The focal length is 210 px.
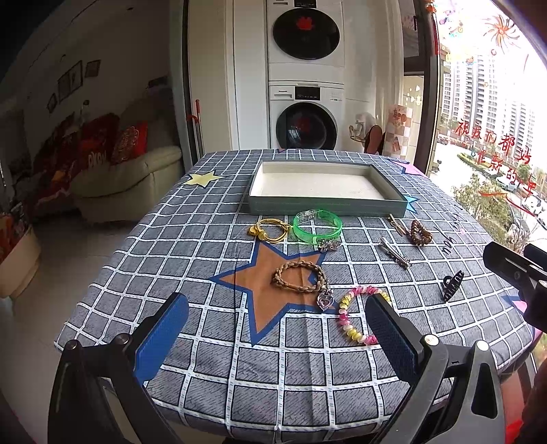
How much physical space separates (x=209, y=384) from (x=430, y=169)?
167.7cm

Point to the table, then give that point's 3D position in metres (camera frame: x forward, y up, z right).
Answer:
(212, 359), at (0.164, -0.116, -0.059)

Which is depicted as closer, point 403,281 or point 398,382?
point 398,382

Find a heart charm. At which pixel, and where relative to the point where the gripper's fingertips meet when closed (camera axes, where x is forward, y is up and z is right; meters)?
(324,298), offset (0.086, -0.035, 0.052)

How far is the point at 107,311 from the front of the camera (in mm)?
195

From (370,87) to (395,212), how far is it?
63.51 inches

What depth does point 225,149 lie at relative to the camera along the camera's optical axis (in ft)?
4.421

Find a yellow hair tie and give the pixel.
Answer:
(268, 231)

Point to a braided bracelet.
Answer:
(301, 277)

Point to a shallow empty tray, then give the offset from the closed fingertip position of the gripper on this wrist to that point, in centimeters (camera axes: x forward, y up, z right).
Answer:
(386,205), offset (20.4, 8.5, 19.6)

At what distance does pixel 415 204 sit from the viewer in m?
0.393

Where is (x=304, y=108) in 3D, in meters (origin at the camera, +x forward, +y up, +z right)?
(1.344, 0.916, 0.209)

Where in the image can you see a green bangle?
(318, 225)

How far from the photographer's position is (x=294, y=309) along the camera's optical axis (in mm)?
212

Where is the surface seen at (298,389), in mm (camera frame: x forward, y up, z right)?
(142, -132, 20)

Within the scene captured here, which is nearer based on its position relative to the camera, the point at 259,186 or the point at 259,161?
the point at 259,186

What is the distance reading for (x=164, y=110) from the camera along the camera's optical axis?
1343 millimetres

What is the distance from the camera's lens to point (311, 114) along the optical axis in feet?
4.422

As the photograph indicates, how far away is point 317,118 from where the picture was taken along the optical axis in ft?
4.408

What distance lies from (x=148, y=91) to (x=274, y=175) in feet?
7.364

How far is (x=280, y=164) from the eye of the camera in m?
0.510

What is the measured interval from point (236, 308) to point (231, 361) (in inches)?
2.37

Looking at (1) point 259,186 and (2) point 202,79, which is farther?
(2) point 202,79
